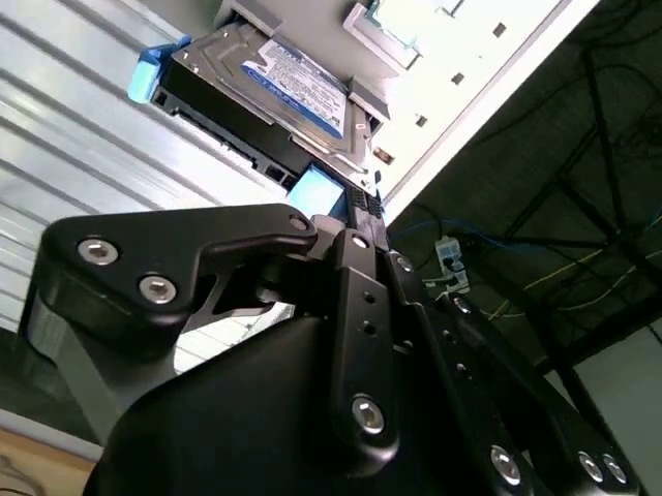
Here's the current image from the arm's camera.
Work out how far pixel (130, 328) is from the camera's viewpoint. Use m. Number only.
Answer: 0.066
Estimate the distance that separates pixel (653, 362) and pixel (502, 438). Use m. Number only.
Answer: 1.609
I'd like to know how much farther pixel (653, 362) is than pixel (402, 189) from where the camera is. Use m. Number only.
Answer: 0.939
